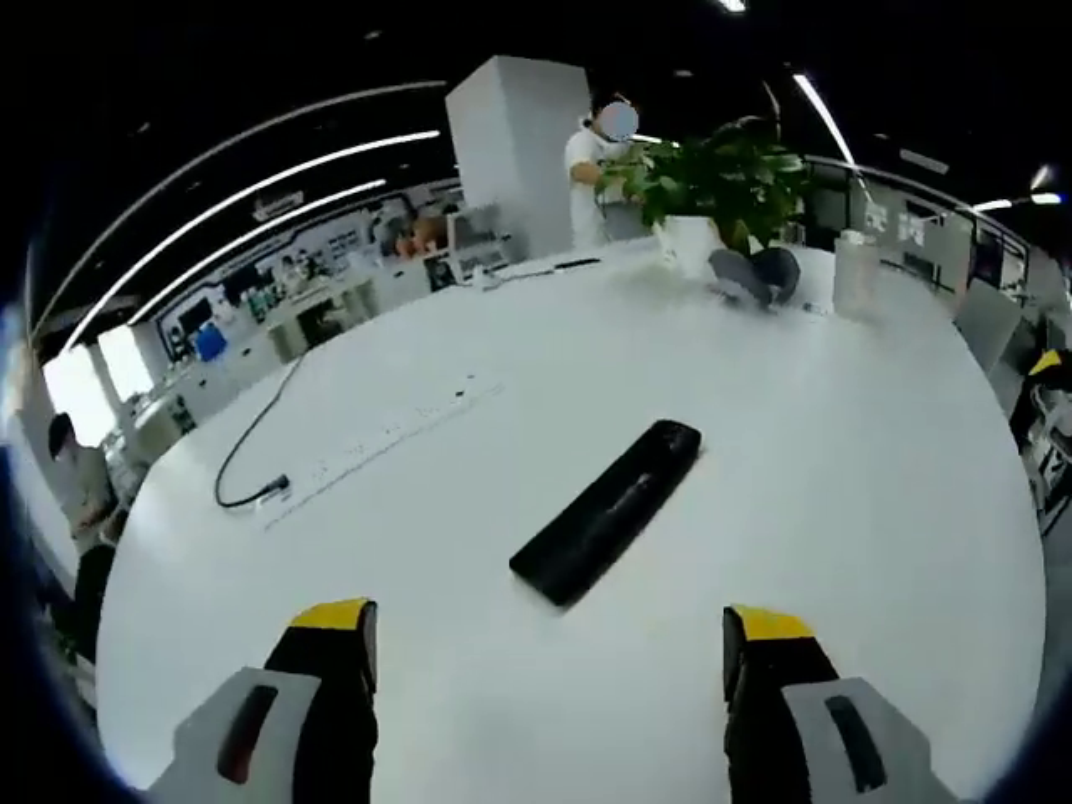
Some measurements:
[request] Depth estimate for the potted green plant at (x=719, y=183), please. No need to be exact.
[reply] 41 centimeters
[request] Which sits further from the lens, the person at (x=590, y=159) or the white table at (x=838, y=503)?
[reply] the person
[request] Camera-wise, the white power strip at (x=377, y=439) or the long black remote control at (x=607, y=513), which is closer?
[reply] the long black remote control
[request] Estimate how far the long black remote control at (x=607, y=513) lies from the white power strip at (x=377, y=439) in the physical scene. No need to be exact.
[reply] 23 centimeters
